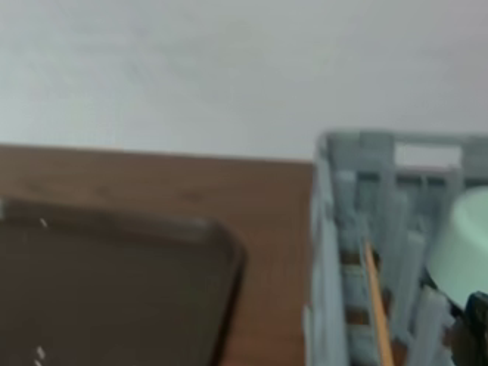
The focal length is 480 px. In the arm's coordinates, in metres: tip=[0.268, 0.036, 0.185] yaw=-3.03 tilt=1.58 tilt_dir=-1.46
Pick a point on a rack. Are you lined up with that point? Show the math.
Rack: pixel (328, 267)
Spot straight below the gripper: below the image
Gap right in the image ~ 0.058 m
Gap up in the image ~ 0.146 m
Image right, in the arm's axes = (cos(yaw), sin(yaw)) = (cos(-3.03), sin(-3.03)) = (-0.994, -0.111)
Image up, in the arm's axes = (-sin(yaw), cos(yaw)) = (0.111, -0.994)
Move = gap right * image right + gap up * image up = 0.058 * (-0.994, -0.111) + 0.146 * (0.111, -0.994) = (-0.041, -0.152) m
Target = tip + move = (0.268, 0.036) + (-0.041, -0.152) = (0.227, -0.116) m
Length of the move = sqrt((-0.041)**2 + (-0.152)**2) = 0.157 m
Lined up (within 0.02 m)? 0.157 >= 0.02, so no
